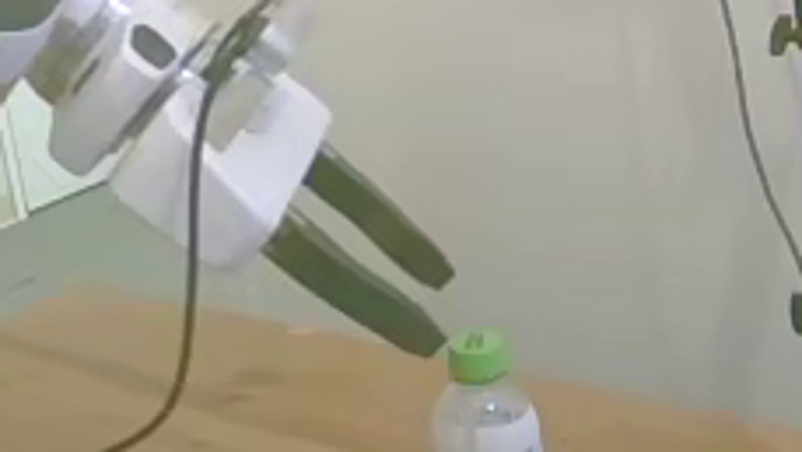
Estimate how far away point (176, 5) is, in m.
0.67
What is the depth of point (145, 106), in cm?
61.6
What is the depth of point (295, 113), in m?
0.74
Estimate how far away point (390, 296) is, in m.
0.65
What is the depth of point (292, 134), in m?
0.71
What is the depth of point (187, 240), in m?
0.61
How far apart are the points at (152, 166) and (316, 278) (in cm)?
10.0
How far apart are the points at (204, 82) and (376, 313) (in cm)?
13.8
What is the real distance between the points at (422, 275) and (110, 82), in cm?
22.3
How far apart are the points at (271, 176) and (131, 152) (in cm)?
7.0
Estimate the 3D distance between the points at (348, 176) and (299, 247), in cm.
10.7
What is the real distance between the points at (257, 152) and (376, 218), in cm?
10.8
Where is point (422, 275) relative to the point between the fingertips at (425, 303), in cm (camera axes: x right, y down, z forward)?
0.2, -1.0, 3.9
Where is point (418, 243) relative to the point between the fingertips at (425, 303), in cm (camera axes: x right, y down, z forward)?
0.0, -2.7, 3.5
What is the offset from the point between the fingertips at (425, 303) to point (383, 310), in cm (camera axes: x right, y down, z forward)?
-2.5, -0.3, -5.0
